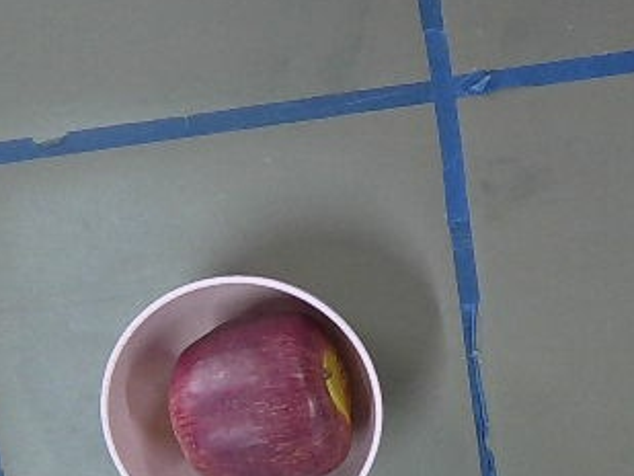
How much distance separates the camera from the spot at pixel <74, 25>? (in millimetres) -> Roughly 452 millimetres.
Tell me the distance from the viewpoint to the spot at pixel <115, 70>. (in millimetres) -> Roughly 452 millimetres.
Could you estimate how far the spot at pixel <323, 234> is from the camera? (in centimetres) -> Roughly 45.3 centimetres.
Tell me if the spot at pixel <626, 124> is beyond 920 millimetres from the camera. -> Nope.
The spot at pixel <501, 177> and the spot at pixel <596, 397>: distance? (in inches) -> Roughly 4.6 inches.
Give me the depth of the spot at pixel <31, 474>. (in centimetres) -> Roughly 48.8 centimetres.
